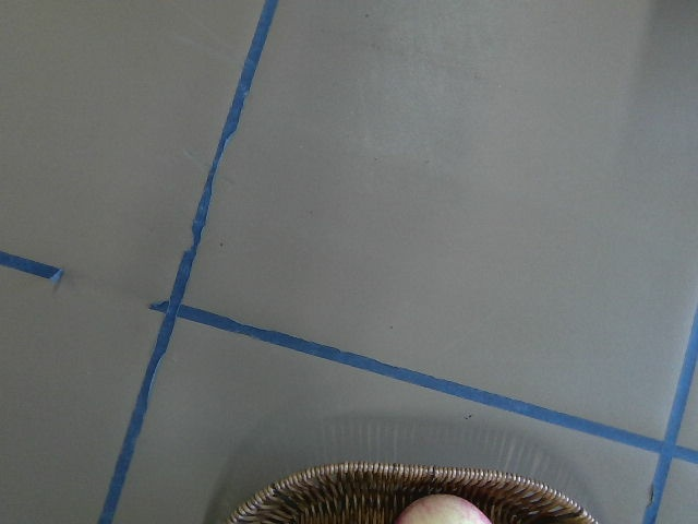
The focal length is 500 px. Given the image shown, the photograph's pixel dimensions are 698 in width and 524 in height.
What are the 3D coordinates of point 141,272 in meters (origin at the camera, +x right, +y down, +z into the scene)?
(-0.161, 0.009, 0.389)

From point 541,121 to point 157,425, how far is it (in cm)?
38.3

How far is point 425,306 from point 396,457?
0.388ft

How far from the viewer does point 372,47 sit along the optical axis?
403 mm

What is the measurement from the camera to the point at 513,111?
40.4 cm

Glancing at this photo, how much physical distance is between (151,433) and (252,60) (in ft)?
0.984

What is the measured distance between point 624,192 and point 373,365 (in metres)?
0.243

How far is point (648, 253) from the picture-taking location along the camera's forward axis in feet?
1.319

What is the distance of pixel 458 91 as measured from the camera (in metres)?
0.404

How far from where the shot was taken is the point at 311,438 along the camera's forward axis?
386 millimetres

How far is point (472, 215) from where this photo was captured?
399 mm

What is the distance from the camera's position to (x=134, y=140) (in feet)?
1.292

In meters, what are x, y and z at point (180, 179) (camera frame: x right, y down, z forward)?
(-0.132, -0.063, 0.393)

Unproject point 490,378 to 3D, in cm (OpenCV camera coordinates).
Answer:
(10.9, 9.2, 39.3)

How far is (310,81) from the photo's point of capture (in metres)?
0.401

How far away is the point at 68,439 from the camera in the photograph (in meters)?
0.381

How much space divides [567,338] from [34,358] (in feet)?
1.351

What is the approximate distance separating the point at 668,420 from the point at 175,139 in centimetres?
44.6
